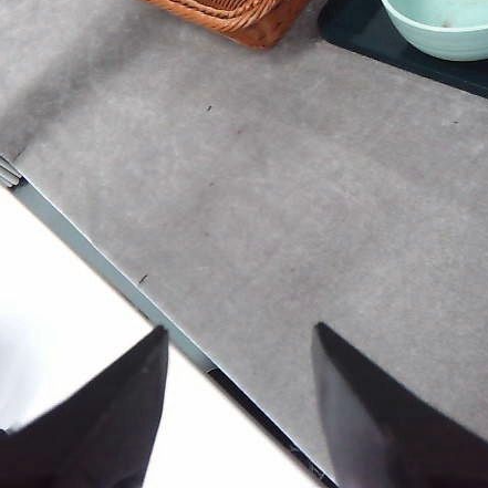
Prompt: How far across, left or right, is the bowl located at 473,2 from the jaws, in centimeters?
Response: About 17.1 centimeters right, I think.

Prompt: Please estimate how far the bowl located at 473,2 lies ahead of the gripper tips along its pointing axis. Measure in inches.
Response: About 11.6 inches along the axis.

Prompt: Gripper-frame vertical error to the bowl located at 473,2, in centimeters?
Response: Go 8.8 centimeters up.

